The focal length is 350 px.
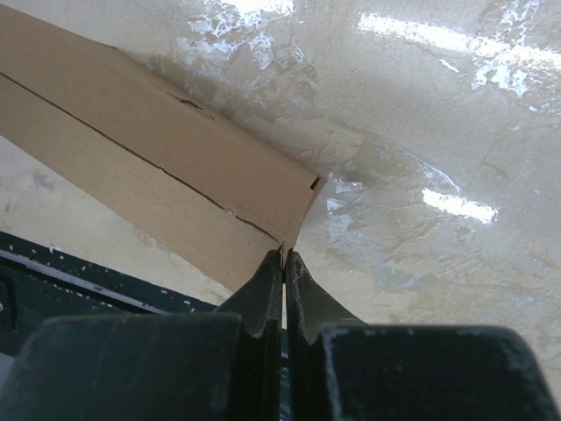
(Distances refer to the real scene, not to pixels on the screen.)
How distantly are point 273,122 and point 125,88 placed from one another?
97mm

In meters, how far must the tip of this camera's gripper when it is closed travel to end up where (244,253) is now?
0.02

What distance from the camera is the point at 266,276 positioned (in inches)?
4.28

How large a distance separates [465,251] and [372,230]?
0.06 m

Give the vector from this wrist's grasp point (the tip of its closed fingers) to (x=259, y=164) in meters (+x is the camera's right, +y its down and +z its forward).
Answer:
(-0.012, -0.042, 0.011)

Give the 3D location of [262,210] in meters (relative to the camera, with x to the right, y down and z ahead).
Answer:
(-0.011, -0.002, 0.149)

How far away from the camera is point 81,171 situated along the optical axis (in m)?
0.17

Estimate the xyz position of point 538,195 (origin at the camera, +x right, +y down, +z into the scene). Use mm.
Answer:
(156, -13, 212)

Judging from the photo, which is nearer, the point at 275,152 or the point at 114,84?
the point at 114,84

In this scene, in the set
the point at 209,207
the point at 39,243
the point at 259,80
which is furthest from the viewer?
the point at 39,243

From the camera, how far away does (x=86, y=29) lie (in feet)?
0.81

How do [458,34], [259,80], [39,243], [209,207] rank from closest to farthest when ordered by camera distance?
[209,207]
[458,34]
[259,80]
[39,243]

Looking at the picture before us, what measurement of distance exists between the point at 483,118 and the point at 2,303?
1.584 feet

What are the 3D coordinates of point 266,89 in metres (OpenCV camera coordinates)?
(-0.014, -0.084, 0.230)

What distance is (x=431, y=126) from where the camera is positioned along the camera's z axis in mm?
213

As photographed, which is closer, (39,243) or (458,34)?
(458,34)

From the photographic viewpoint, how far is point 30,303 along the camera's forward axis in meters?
0.37

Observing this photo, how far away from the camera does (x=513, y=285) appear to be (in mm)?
237

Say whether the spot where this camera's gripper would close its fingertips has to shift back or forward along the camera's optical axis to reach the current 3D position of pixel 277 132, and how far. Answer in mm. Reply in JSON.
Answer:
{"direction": "forward", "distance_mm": 89}

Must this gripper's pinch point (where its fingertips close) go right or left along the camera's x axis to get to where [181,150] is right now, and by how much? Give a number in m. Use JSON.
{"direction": "left", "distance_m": 0.047}

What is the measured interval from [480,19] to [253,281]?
19.2 centimetres

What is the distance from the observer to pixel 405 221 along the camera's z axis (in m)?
0.24

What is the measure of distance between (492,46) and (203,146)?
0.17 m

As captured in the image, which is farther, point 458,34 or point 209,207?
point 458,34

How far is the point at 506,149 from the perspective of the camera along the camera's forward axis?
0.21 m

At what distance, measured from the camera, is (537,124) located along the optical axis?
0.652 feet
